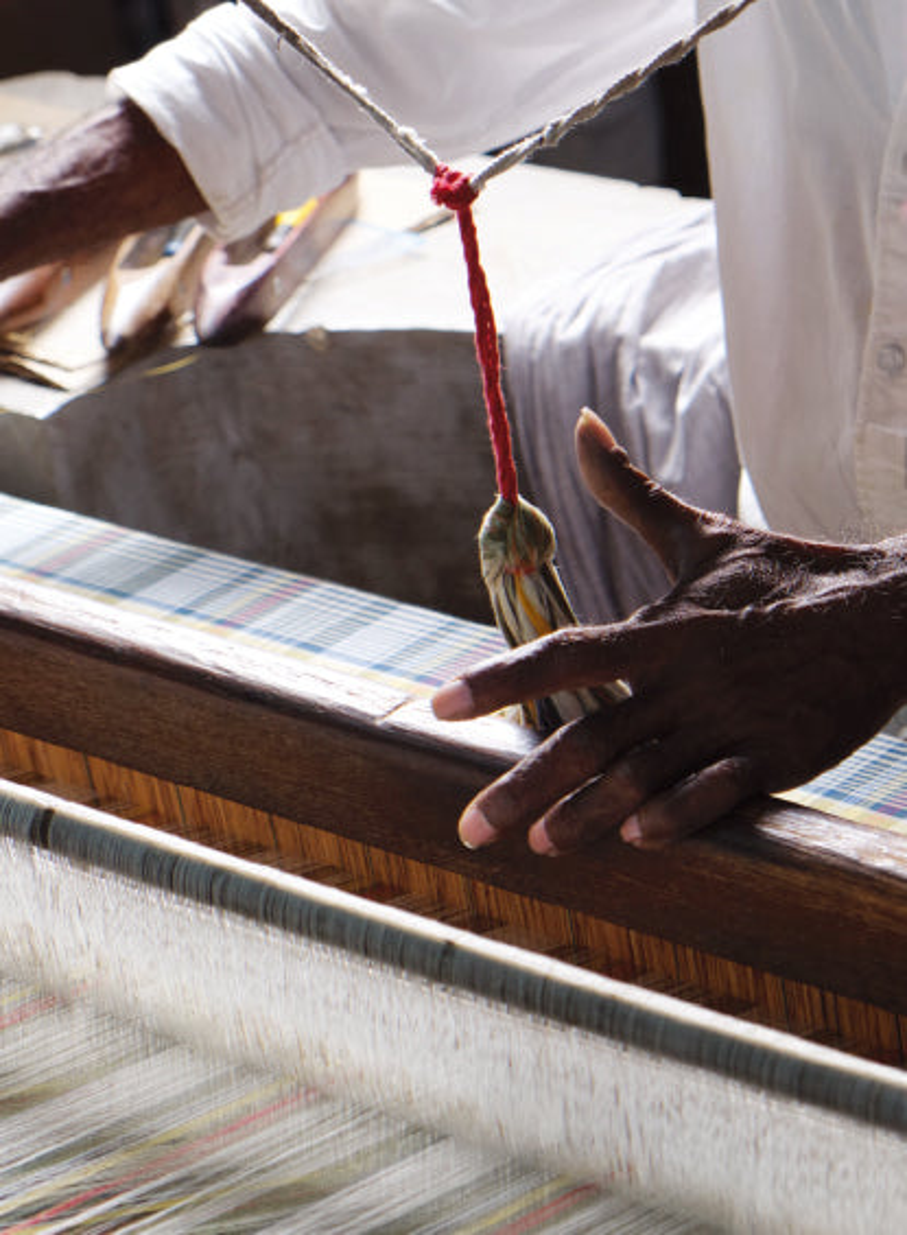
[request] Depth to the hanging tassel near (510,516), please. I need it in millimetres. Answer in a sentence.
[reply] In camera coordinates, the hanging tassel near (510,516) has a depth of 817 millimeters.
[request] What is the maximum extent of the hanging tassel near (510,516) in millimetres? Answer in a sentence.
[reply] Along its longest axis, the hanging tassel near (510,516) measures 188 millimeters.
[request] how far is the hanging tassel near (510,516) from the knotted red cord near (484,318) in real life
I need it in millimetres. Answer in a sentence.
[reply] Between the knotted red cord near (484,318) and the hanging tassel near (510,516), the distance is 66 millimeters.
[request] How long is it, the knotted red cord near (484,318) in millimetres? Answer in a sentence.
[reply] The longest measurement of the knotted red cord near (484,318) is around 111 millimeters.
